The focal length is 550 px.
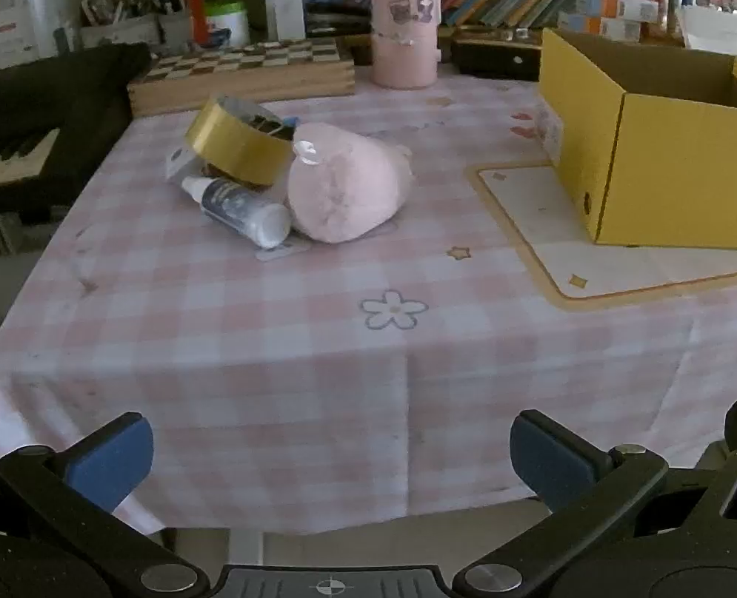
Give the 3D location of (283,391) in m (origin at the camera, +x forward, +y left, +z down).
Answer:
(0.316, 0.049, 0.054)

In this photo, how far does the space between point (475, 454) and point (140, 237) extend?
0.986ft

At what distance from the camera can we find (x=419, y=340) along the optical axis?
1.022ft

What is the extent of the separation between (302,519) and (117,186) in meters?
0.344

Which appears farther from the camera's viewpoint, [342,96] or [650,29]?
[650,29]

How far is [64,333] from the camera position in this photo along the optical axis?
0.317 meters

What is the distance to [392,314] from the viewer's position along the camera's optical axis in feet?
1.079

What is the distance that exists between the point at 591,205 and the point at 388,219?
15.4cm

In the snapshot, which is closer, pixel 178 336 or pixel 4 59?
pixel 178 336

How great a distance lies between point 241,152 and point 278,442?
0.222 metres

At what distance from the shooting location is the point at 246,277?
35.9 centimetres

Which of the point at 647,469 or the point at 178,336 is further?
the point at 178,336

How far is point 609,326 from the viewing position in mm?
321

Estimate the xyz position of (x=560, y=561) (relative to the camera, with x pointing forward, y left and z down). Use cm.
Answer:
(6.4, -2.6, 3.5)

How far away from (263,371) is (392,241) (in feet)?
0.458

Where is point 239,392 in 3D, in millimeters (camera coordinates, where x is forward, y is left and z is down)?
(312, 74, 55)

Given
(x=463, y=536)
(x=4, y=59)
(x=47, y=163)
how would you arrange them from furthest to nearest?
(x=463, y=536)
(x=4, y=59)
(x=47, y=163)

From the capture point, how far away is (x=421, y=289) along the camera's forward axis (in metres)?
0.346

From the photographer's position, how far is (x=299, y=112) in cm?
60.8

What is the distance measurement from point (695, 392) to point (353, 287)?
27.7 centimetres

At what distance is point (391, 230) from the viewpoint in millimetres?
402

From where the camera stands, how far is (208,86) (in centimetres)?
61.9

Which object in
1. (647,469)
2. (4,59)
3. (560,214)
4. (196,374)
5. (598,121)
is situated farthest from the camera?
(4,59)
